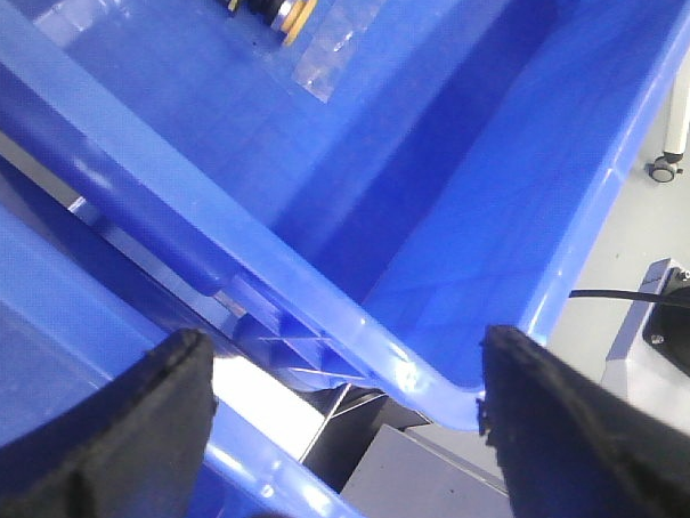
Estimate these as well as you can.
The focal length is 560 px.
distance from camera to pixel (140, 23)? Tell me briefly. Answer: It's roughly 33.5 cm from the lens.
Find the distance between pixel (371, 116) and the camera. Tell me briefly. Answer: The depth is 39.2 cm.
Please report the distance between the lens and pixel (459, 484). Tell me briefly. Answer: Roughly 79.3 cm.
Say whether pixel (610, 458) sits closer to the lens than pixel (582, 136) does. Answer: Yep.
If I drew a straight line from pixel (24, 147) to pixel (582, 136), how long would it be? Tell me briefly. Answer: Just about 25.7 cm.
Which of pixel (188, 395) or pixel (24, 147) is the shorter distance from the camera? Tell me briefly. Answer: The closer one is pixel (188, 395).
